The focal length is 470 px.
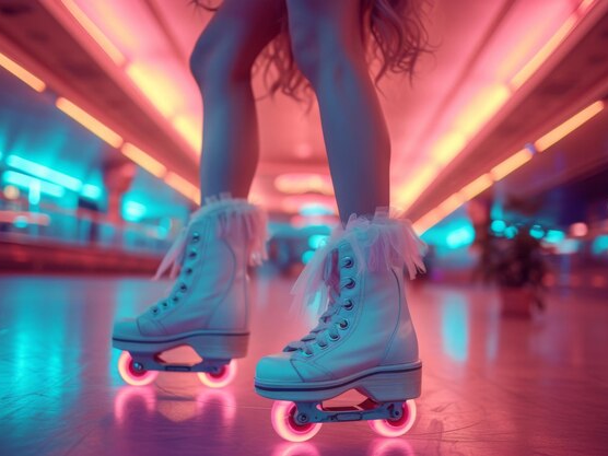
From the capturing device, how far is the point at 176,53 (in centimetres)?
490

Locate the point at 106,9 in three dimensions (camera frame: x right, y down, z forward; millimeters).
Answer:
(-1747, -1935, 4148)

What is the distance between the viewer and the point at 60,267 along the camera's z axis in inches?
356

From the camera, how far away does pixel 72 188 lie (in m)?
14.5

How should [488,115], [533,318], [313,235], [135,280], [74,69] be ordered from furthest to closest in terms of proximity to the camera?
[313,235], [135,280], [488,115], [74,69], [533,318]

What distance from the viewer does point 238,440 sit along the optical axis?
23.3 inches

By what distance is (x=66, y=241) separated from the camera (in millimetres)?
9960

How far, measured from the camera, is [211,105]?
0.99 m

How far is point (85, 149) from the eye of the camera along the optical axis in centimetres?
998

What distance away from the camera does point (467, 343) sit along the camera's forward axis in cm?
175

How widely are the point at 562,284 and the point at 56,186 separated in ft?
43.3

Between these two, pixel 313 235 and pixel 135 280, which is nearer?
pixel 135 280

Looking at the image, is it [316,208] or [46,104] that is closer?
[46,104]

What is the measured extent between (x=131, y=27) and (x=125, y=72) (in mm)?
1129

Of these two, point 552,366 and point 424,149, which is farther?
point 424,149

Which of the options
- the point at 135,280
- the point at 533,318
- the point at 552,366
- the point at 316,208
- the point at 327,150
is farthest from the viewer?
the point at 316,208

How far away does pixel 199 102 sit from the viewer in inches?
258

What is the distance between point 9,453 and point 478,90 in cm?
598

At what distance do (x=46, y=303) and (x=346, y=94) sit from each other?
234 cm

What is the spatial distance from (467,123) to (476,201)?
251 inches

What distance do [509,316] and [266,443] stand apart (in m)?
3.12

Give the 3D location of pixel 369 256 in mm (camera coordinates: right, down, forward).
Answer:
(97, 42, 710)

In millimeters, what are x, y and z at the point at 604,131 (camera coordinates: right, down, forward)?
(3561, -1143, 5747)
